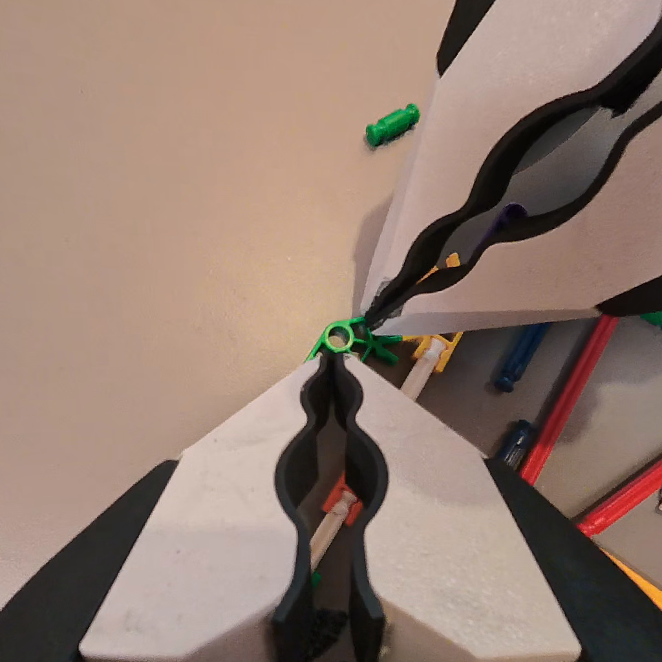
Q: the spot at pixel (26, 86) further than 0.42 meters from cam
Reply YES or NO.
A: NO
Q: the spot at pixel (383, 68) further than 0.4 meters from cam
Reply YES or NO.
A: NO
Q: the spot at pixel (509, 111) further than 0.065 meters from cam
Reply YES or NO.
A: YES
Q: the spot at pixel (60, 603) further than 0.04 meters from cam
Reply YES or NO.
A: YES
Q: the spot at pixel (215, 97) further than 0.38 meters from cam
Reply YES or NO.
A: NO
